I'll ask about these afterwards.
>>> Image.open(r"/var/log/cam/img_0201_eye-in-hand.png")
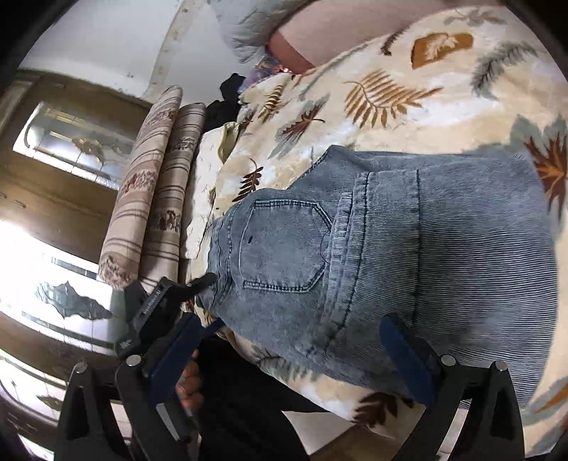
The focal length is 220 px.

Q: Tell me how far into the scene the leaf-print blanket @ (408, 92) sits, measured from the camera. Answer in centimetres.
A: about 20.0cm
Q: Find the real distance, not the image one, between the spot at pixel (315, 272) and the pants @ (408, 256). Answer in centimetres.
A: about 9.3cm
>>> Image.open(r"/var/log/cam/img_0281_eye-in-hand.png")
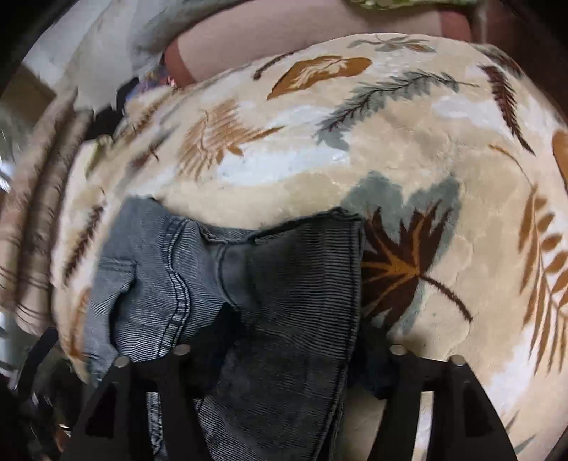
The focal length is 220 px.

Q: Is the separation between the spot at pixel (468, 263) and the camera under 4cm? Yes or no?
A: no
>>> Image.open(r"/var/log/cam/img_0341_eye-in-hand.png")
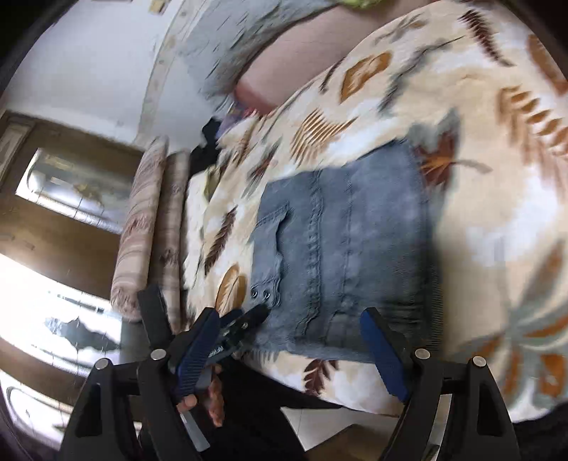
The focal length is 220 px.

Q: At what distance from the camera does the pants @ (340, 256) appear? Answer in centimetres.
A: about 18.9cm
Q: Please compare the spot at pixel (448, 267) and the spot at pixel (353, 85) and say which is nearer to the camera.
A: the spot at pixel (448, 267)
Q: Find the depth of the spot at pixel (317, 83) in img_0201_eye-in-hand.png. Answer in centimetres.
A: about 38.5cm
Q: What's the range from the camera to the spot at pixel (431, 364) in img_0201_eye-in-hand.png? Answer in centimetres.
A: about 6.1cm
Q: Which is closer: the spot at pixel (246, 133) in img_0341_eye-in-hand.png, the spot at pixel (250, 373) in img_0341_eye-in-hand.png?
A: the spot at pixel (250, 373) in img_0341_eye-in-hand.png
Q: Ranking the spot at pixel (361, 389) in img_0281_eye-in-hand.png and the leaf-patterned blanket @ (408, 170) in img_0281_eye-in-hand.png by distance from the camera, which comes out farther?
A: the leaf-patterned blanket @ (408, 170) in img_0281_eye-in-hand.png
